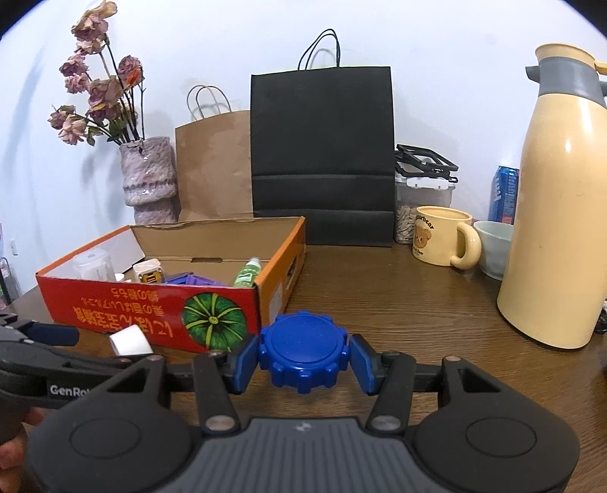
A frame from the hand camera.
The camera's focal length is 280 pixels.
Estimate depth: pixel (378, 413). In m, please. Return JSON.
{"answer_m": 0.061}
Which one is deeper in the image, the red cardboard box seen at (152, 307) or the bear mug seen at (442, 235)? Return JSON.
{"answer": "bear mug"}
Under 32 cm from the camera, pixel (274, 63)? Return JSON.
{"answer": false}
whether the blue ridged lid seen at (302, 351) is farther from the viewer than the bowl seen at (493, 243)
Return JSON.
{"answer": false}
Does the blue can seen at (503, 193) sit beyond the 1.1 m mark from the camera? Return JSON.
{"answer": false}
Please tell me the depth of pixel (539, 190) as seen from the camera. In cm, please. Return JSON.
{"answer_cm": 19.2}
